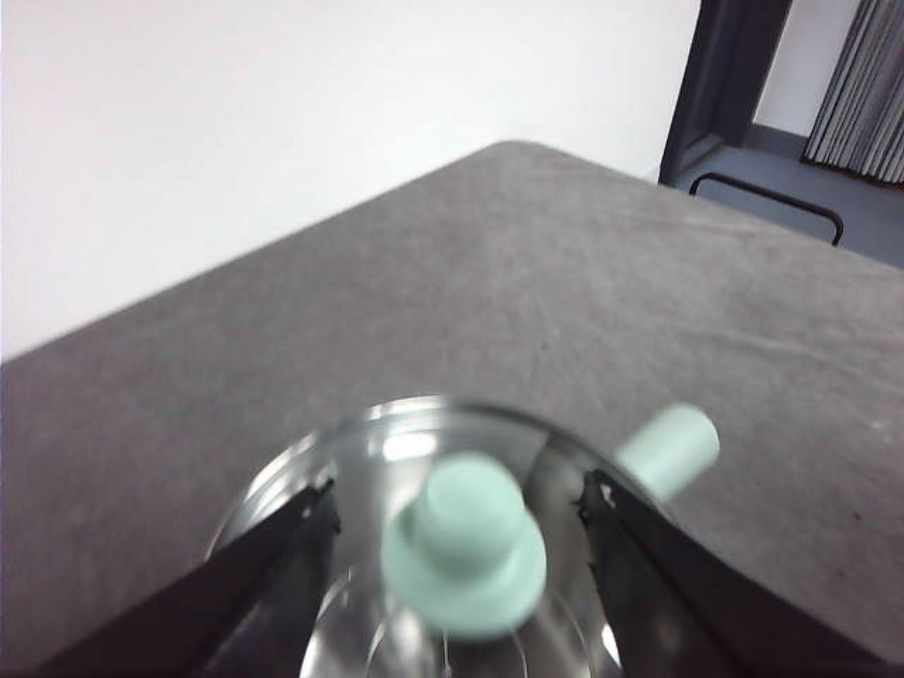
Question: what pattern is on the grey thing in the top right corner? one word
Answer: stripes

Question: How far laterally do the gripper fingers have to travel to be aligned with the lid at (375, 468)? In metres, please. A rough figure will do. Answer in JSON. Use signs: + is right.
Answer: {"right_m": -0.04}

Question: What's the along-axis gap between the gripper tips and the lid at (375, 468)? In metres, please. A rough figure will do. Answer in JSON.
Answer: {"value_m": 0.11}

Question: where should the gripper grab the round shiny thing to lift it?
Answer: by the knob in the middle

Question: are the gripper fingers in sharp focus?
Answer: no, they're blurry

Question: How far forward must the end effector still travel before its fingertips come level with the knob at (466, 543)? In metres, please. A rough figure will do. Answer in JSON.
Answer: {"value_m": 0.04}

